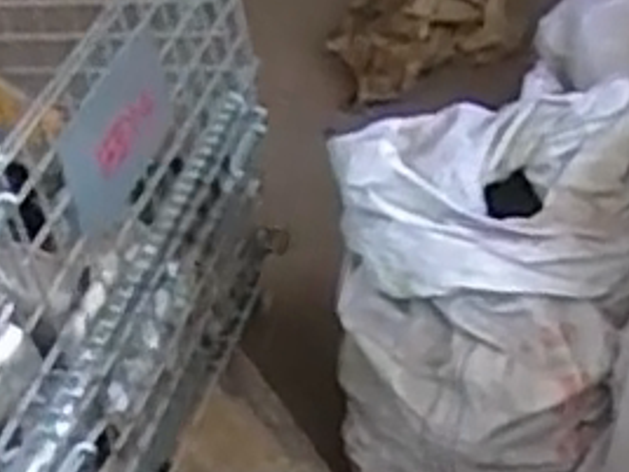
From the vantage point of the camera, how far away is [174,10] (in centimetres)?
163.4

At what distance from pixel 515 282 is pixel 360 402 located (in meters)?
0.259

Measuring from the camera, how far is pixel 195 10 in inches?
64.56

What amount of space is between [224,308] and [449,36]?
85.0 cm

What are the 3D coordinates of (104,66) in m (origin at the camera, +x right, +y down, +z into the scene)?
(-0.214, -0.173, 1.459)

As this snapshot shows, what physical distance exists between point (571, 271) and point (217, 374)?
48.7cm

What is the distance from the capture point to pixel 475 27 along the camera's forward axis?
2.397 meters

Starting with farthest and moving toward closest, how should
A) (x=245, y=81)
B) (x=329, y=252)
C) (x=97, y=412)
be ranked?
1. (x=329, y=252)
2. (x=245, y=81)
3. (x=97, y=412)

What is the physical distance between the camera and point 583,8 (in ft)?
6.593

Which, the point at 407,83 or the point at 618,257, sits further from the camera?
the point at 407,83

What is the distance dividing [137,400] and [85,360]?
132 mm

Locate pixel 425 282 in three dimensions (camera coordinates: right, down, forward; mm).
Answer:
(114, 48, 1443)

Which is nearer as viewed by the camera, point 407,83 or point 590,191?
point 590,191

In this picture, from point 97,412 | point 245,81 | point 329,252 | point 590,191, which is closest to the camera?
point 97,412

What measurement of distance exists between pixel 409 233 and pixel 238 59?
1.252 feet

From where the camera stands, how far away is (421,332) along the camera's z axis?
4.795 feet

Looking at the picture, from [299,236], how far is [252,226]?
195 mm

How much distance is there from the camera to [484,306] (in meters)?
1.413

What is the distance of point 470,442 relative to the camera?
140.5 cm

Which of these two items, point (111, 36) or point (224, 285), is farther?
point (224, 285)

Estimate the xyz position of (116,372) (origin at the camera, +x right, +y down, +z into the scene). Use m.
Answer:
(-0.202, 0.139, 1.461)

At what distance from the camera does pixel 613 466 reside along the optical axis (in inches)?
54.90

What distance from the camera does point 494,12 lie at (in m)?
2.391
